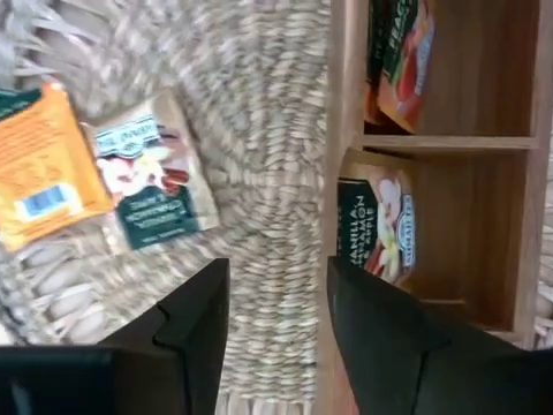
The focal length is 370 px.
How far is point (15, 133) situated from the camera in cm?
18.9

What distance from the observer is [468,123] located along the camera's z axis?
186 mm

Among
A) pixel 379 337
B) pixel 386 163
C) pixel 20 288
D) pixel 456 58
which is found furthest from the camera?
pixel 20 288

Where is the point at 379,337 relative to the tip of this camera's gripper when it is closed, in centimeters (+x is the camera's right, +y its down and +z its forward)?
(1.9, 0.5, -3.5)

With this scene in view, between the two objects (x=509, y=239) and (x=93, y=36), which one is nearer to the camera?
(x=509, y=239)

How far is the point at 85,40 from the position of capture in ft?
0.640

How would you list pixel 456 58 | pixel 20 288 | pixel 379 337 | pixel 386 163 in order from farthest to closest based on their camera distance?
pixel 20 288
pixel 456 58
pixel 386 163
pixel 379 337

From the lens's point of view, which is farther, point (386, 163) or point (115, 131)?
point (115, 131)

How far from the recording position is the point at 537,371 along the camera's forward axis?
4.1 cm

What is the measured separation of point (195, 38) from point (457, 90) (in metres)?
0.134

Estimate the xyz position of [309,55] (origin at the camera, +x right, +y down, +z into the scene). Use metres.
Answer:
(0.017, -0.078, 0.195)

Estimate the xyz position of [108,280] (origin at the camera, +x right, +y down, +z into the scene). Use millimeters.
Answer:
(-96, 42, 206)

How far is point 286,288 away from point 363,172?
0.285 feet

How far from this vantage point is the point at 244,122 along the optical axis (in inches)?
7.80

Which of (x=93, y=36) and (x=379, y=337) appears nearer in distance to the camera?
(x=379, y=337)

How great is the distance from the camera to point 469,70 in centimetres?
18.3

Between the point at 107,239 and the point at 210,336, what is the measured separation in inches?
5.98

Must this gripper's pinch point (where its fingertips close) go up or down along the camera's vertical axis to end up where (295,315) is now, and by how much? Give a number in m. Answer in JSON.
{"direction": "down", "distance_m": 0.039}

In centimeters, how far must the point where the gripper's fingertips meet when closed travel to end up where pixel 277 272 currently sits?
9.5

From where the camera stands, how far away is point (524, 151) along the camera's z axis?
0.151 metres

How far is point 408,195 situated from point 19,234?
0.203 metres

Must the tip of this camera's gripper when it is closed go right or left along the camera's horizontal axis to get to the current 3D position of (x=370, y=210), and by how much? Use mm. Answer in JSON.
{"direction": "right", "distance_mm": 35}

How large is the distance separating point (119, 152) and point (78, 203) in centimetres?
3.5

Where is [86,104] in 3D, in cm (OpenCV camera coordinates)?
(-10.4, -5.7, 19.7)

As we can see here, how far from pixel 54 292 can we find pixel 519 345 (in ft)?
0.762

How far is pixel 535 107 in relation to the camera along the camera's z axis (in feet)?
0.490

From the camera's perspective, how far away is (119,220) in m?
0.200
